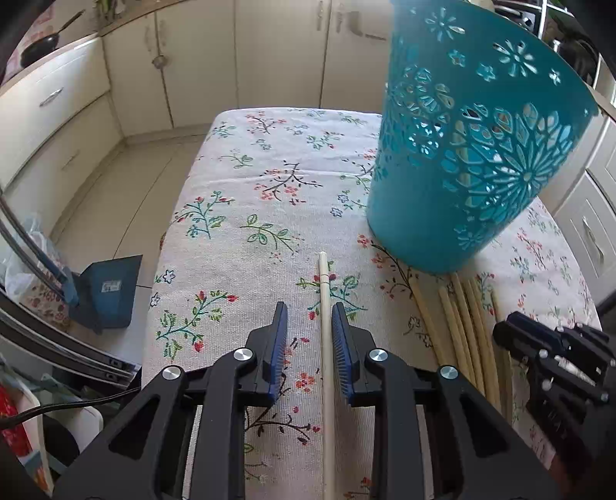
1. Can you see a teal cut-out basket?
yes
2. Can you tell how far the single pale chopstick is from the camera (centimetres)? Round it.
13 cm
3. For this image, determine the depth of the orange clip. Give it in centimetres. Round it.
I don't see any orange clip in this image.
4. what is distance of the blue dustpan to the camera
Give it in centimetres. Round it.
51 cm
